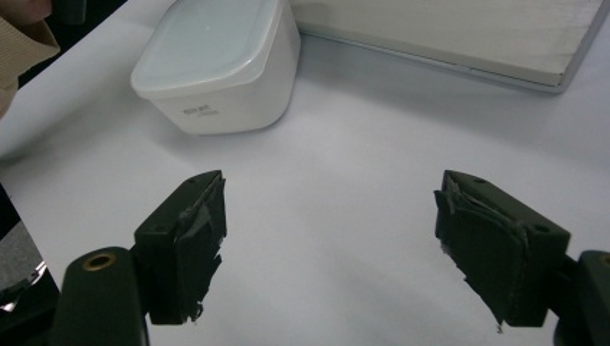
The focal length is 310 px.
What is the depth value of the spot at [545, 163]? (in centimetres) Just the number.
17.4
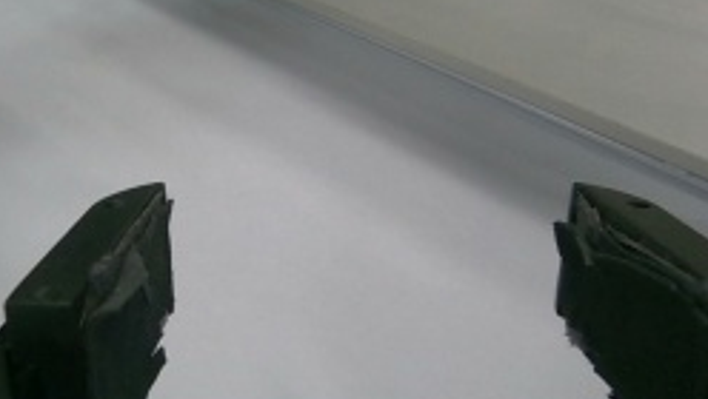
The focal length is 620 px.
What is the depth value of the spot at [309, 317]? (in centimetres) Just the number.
23.7
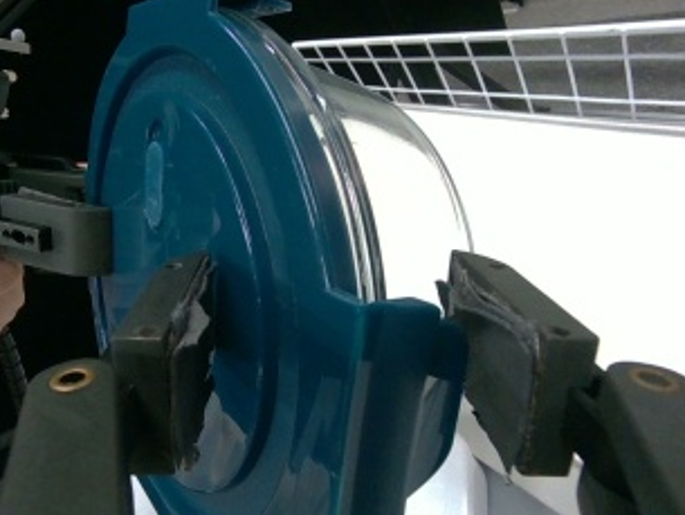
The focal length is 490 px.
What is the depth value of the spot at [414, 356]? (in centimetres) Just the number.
7.4
